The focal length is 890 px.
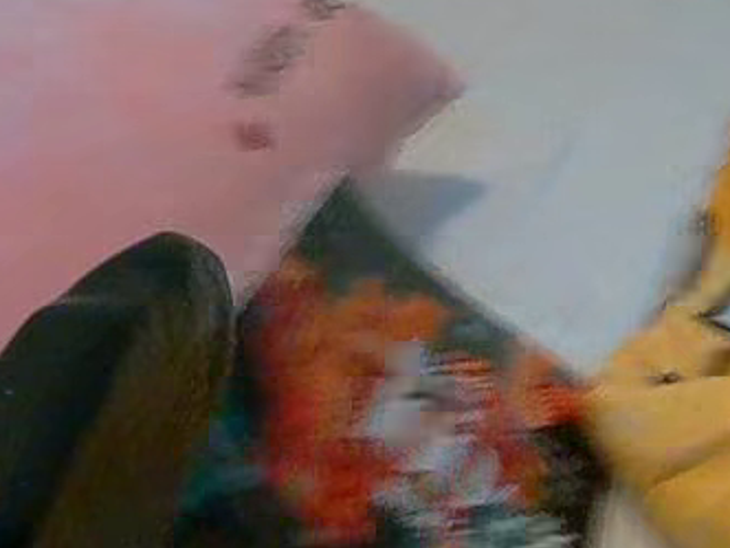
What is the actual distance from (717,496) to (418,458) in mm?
89

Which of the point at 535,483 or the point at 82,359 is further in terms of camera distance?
the point at 535,483

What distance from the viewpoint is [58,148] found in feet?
0.86

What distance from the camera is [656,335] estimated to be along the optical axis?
1.165 feet

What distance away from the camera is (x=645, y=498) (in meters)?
0.29

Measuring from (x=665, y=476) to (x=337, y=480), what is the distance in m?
0.11

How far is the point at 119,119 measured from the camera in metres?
0.28

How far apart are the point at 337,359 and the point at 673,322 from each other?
0.17m

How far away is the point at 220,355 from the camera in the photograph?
0.10m

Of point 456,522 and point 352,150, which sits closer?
point 456,522

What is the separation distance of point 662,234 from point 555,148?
0.339ft

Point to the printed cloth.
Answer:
(392, 509)

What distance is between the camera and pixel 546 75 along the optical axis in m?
0.61

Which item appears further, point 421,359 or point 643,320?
point 643,320

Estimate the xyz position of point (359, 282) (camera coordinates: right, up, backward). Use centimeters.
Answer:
(-0.2, -0.3, -29.3)

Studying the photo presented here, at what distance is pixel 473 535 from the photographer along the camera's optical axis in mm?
266

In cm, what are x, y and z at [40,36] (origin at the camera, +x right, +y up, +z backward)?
(-10.7, 7.9, -30.3)

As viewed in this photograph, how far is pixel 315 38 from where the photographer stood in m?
0.35
